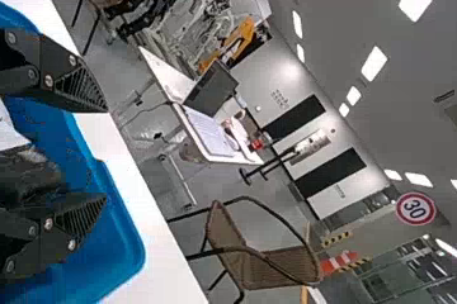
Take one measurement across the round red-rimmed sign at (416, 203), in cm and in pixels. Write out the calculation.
True span ≈ 45.3 cm
Edges: (416, 193), (416, 224)
Apparent span = 224 - 193 = 31 px
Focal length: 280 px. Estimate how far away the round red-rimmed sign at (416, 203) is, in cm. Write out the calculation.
Depth = focal length * true span / apparent span = 280 * 45.3 / 31 = 409.2 cm
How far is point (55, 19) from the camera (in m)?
0.547
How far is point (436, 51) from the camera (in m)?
3.039
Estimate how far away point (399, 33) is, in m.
3.430
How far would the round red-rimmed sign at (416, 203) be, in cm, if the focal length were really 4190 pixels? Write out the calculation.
Depth = focal length * true span / apparent span = 4190 * 45.3 / 31 = 6122.8 cm
